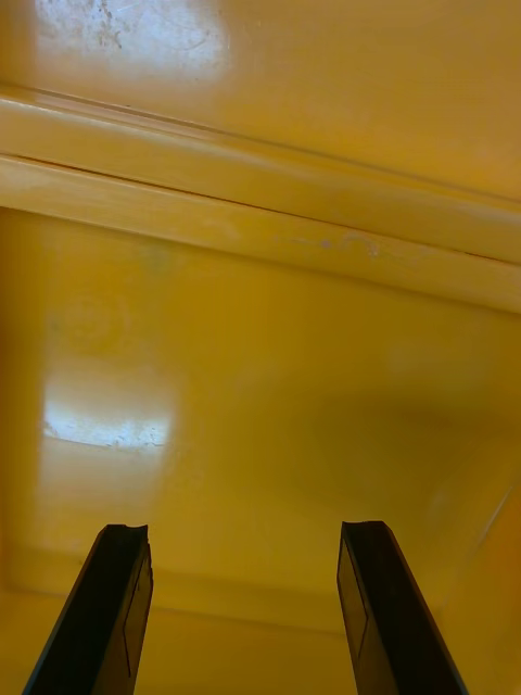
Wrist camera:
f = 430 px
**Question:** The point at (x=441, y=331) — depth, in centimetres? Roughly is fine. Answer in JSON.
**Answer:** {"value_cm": 21}

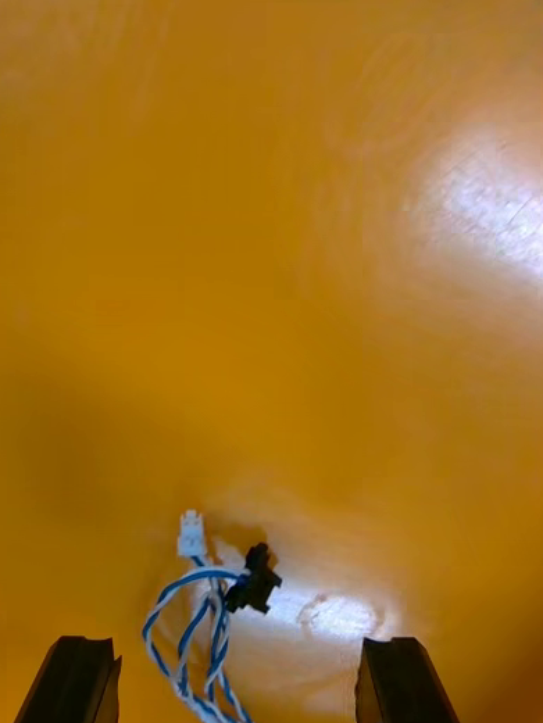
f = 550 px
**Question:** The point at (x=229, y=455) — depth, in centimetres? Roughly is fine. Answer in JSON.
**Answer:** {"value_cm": 11}

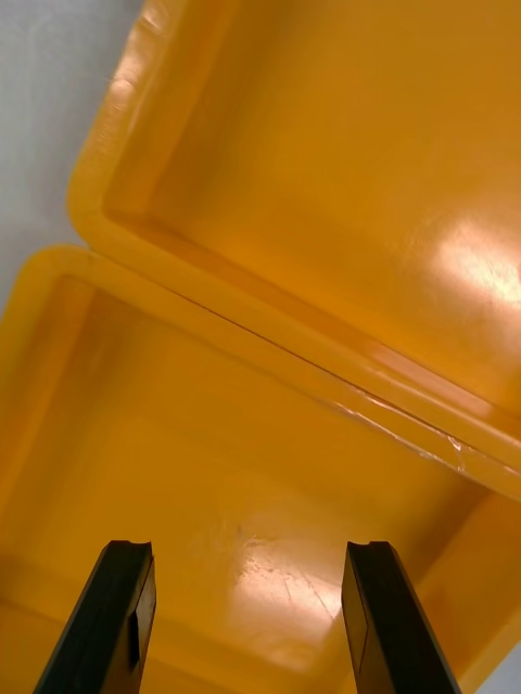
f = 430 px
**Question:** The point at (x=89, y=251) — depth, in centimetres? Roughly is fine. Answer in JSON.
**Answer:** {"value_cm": 19}

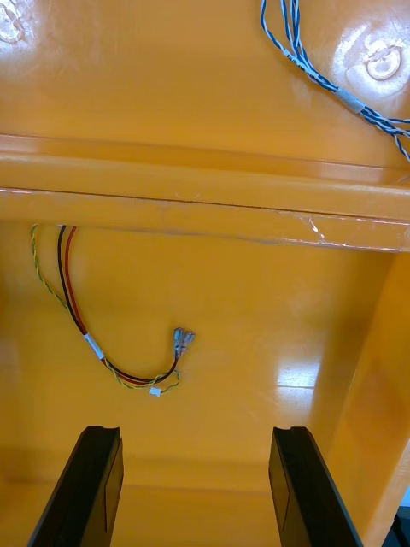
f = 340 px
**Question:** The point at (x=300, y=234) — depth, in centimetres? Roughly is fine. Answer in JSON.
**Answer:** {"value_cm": 16}

